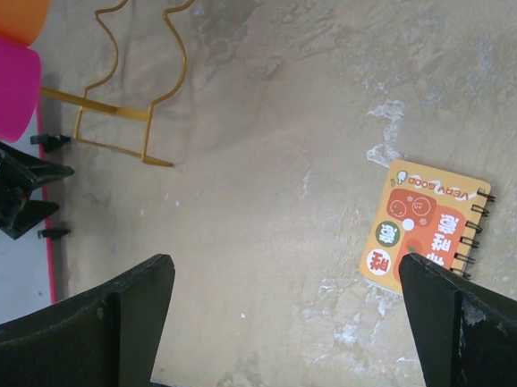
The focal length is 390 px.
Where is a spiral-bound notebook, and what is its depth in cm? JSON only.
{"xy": [434, 200], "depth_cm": 30.3}
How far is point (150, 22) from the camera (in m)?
0.52
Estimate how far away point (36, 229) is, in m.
0.62
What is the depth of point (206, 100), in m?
0.46
